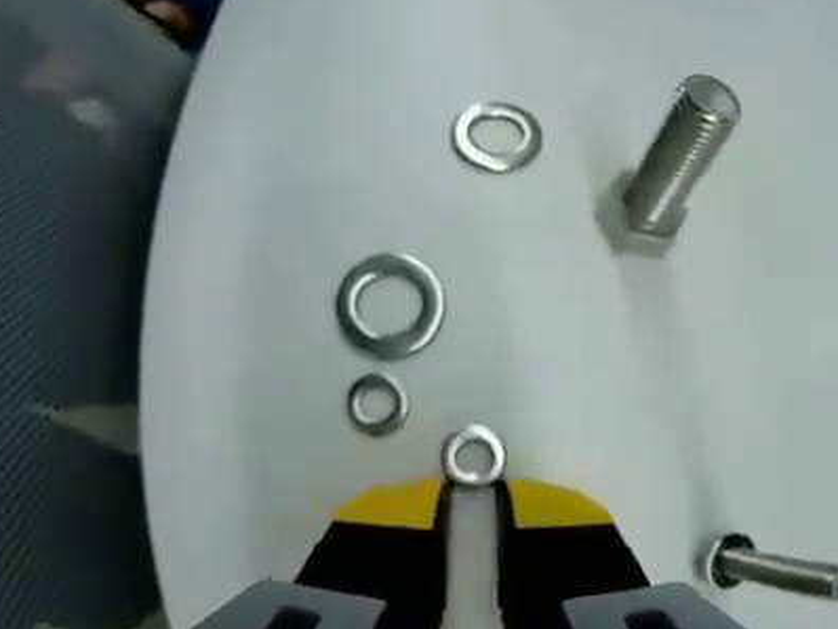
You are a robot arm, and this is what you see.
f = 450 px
How far is the small steel washer from me, looking through this camera (centimetres)? No need to be exact. -> 13
What width must the gripper clear to close on the small steel washer (centimetres)? No need to be exact. -> 2
What's the z-distance of the small upright bolt from the camera (centimetres)? No need to be exact. -> 8
